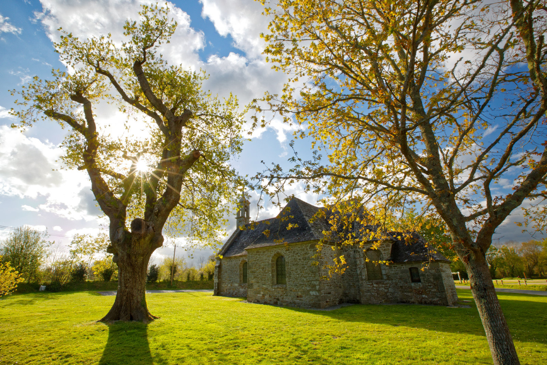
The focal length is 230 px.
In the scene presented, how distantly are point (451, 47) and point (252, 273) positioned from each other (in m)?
17.5

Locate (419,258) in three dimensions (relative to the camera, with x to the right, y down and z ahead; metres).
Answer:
(9.84, 5.12, 15.72)

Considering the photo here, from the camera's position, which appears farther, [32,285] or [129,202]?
[32,285]

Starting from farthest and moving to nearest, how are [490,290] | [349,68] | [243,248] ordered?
[243,248] > [349,68] > [490,290]

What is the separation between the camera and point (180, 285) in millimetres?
36531

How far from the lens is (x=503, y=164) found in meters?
4.62

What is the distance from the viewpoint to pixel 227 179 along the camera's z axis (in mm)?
11602

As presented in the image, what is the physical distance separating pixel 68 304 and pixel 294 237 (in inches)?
616

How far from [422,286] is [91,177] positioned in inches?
773

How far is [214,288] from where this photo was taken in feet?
83.3

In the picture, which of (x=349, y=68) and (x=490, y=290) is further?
(x=349, y=68)

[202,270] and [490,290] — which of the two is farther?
[202,270]

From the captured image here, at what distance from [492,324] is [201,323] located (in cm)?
975

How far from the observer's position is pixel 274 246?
1739cm

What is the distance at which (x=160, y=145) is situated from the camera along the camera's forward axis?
1260cm

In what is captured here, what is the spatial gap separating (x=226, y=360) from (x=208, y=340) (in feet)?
5.97

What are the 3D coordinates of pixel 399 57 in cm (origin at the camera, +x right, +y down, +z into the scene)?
(375, -371, 694)

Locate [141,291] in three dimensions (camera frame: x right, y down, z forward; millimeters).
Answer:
(-5224, 4287, 9227)

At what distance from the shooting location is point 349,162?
7.28 meters

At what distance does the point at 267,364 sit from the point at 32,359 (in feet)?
19.4

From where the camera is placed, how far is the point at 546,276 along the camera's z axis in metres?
43.4

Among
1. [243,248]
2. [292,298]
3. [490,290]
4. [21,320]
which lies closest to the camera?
[490,290]

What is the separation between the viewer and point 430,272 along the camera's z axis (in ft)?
50.6
